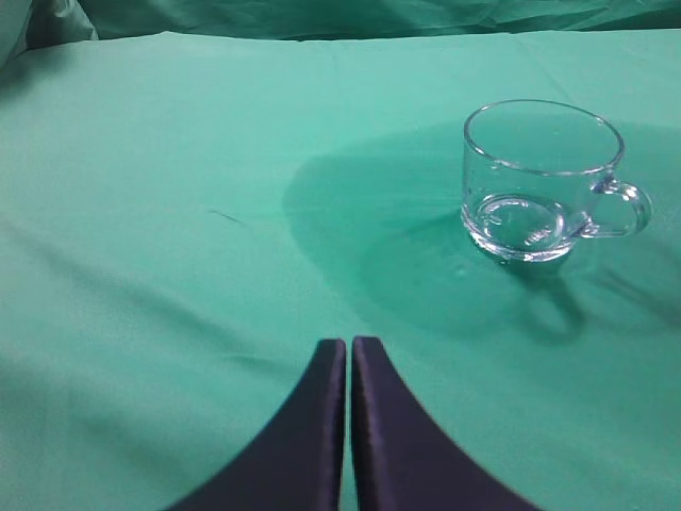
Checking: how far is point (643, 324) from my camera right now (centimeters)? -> 28.5
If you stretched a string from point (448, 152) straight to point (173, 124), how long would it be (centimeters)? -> 25.0
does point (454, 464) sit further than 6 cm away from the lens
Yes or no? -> Yes
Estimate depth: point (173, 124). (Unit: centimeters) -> 48.3
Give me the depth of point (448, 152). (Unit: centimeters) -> 43.4
